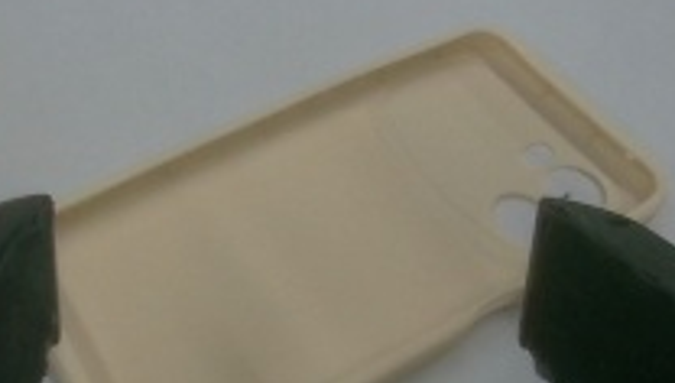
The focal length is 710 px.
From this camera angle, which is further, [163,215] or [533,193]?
[533,193]

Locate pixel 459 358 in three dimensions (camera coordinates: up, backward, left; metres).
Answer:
(-0.041, -0.180, -0.029)

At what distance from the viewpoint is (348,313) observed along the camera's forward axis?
18.2 centimetres

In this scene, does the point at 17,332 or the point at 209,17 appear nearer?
the point at 17,332

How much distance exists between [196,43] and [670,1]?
17.1 cm

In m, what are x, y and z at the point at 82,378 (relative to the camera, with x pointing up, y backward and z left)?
(-0.045, -0.161, 0.061)

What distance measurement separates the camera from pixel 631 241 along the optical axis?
0.299 ft

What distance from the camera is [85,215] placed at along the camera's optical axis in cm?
18.5

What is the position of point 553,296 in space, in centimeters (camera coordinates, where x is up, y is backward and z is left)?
(-1.4, -10.0, -2.8)

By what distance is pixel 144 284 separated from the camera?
17.7 cm

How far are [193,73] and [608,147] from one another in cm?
12.7

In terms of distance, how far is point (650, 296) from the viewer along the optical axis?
0.082 metres

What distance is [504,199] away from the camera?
21.0 centimetres

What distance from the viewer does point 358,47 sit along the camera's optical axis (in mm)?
238

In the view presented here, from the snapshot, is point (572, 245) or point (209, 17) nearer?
point (572, 245)

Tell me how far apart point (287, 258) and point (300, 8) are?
0.323ft

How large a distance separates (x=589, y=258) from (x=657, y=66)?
7.20 inches

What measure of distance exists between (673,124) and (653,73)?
2.2 centimetres

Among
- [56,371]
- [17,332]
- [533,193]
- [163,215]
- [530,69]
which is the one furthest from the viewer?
[530,69]

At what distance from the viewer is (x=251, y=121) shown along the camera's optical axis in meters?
0.206

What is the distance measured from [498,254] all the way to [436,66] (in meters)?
0.070

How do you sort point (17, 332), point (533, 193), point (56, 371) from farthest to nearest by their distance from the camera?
1. point (533, 193)
2. point (56, 371)
3. point (17, 332)

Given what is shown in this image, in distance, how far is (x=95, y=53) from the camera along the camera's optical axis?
0.219 m
